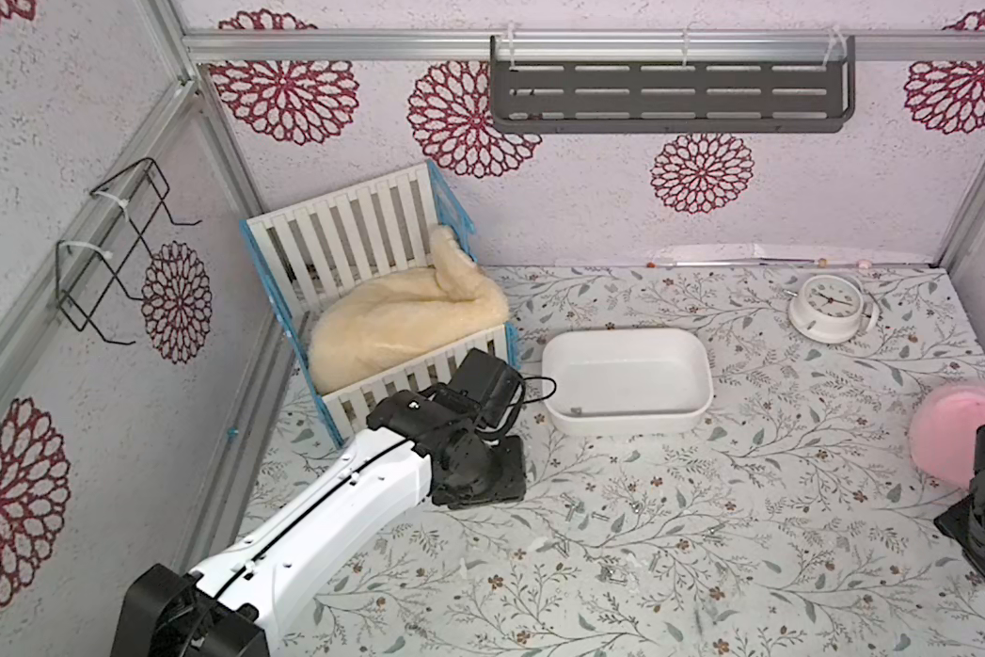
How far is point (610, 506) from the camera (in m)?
0.955
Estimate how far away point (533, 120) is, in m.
1.069
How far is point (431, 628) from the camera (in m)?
0.853
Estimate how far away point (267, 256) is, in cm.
103.2
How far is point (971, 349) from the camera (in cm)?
113.4
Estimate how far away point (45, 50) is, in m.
0.726
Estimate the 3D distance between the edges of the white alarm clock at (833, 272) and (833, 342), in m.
0.124
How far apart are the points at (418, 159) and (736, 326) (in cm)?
58.0
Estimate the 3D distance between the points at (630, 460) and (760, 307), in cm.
37.5
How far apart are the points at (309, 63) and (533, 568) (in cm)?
76.2
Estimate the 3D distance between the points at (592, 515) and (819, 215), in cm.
66.1
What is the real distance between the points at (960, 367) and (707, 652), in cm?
61.9
